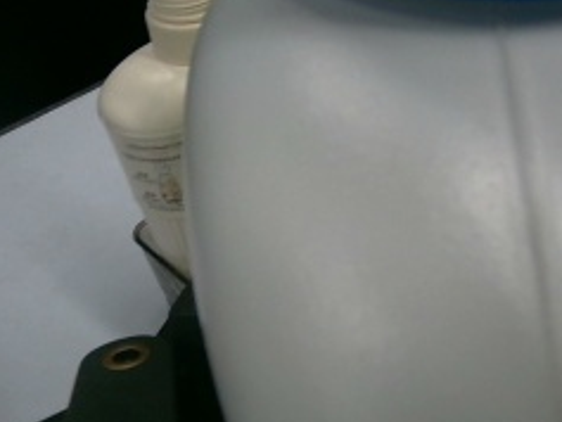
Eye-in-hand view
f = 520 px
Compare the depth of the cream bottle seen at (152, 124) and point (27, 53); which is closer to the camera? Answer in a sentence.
Of the cream bottle seen at (152, 124) and point (27, 53), the lower depth value goes to the cream bottle seen at (152, 124).

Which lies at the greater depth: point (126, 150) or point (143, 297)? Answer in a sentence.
Out of point (126, 150) and point (143, 297), the one further from the camera is point (143, 297).

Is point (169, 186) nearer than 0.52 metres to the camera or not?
Yep

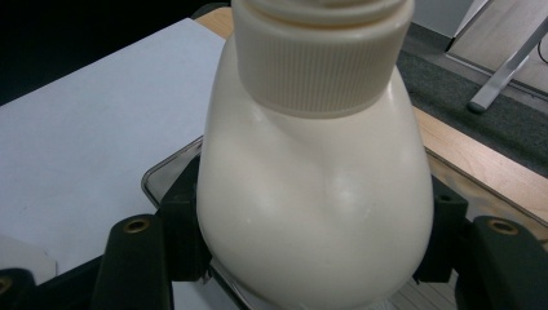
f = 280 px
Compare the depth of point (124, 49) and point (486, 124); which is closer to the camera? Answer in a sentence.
Of point (124, 49) and point (486, 124), the lower depth value goes to point (124, 49).

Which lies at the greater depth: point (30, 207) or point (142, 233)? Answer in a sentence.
Out of point (30, 207) and point (142, 233), the one further from the camera is point (30, 207).

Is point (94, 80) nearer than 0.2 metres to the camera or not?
Nope

